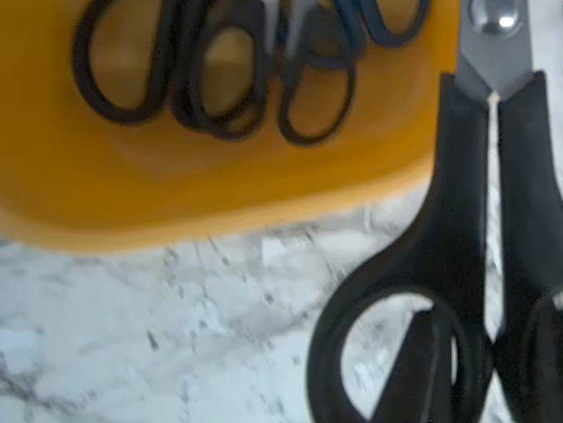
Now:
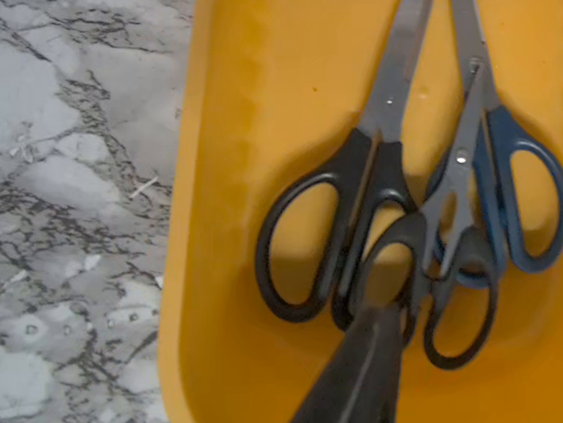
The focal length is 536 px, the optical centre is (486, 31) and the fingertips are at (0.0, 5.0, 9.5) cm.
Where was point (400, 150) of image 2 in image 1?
out of view
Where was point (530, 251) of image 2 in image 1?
[390, 29]
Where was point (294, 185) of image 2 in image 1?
out of view
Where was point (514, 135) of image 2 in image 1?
out of view
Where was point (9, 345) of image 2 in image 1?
out of view
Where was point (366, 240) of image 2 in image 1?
[199, 35]
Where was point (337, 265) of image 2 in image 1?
[167, 61]
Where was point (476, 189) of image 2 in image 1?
out of view
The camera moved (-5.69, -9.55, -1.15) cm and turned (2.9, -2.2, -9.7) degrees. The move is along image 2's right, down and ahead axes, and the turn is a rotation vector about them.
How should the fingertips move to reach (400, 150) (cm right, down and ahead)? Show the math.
Match in image 1: out of view, so can't triangulate
Depth by eye ≈ 23.5 cm
Right of the camera ≈ -3.7 cm
Down from the camera ≈ 4.9 cm
From the fingertips = (right, down, depth) − fingertips = (-3.7, 4.9, 23.5) − (0.0, 5.0, 9.5) = (-3.7, -0.1, 14.0) cm
Is that point where the fingertips would close? no
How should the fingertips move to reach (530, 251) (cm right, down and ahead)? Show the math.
Match in image 1: (390, 29)
Lens distortion: small
With the camera's turn undone = (390, 29) rotated by (-2.9, 2.2, 9.7) degrees = (410, 42)
Parallax in y = 42 − 251 = -209 px
Pixels from centre = 42 − 31 = 11 px
Depth = (focal length × move down − pixels from centre × move ahead) / parallax = (536 × (-9.55) − 11 × (-1.15)) / (-209) = (-5118.8 − (-12.65)) / (-209) = -5106.15 / (-209) = 24.4 cm
Right of the camera ≈ 2.0 cm
Down from the camera ≈ 9.3 cm
From the fingertips = (right, down, depth) − fingertips = (2.0, 9.3, 24.4) − (0.0, 5.0, 9.5) = (2.0, 4.3, 14.9) cm
Is that point where the fingertips would close? no
